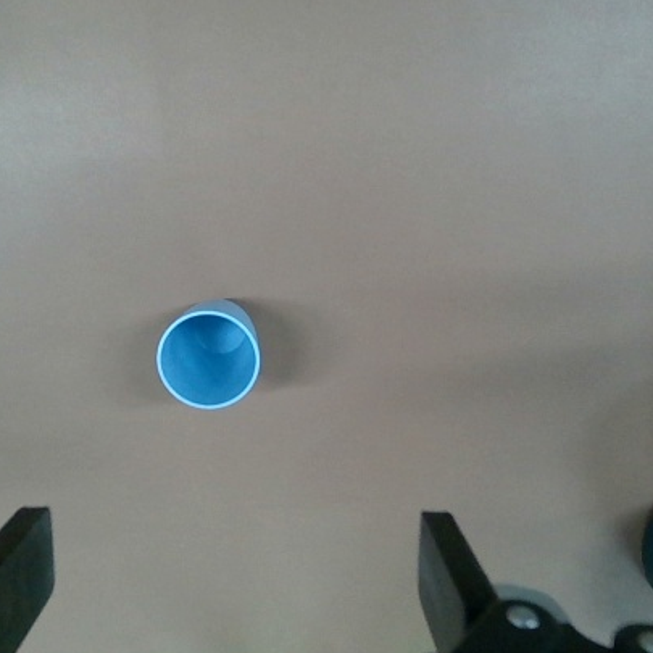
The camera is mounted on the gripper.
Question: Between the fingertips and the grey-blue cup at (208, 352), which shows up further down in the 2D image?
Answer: The fingertips.

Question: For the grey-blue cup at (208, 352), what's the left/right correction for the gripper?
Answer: Left by 0.053 m.

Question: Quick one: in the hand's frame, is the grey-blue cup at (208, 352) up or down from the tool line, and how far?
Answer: Down by 0.036 m.

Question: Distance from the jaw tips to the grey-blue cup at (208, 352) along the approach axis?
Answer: 0.409 m.

